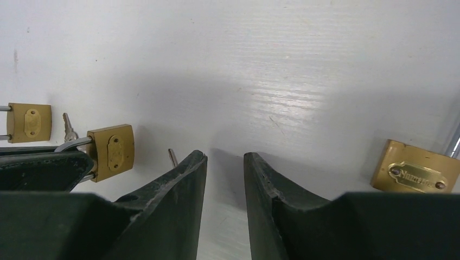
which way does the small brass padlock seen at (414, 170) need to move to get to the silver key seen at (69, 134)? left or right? left
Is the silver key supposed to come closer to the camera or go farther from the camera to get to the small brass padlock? closer
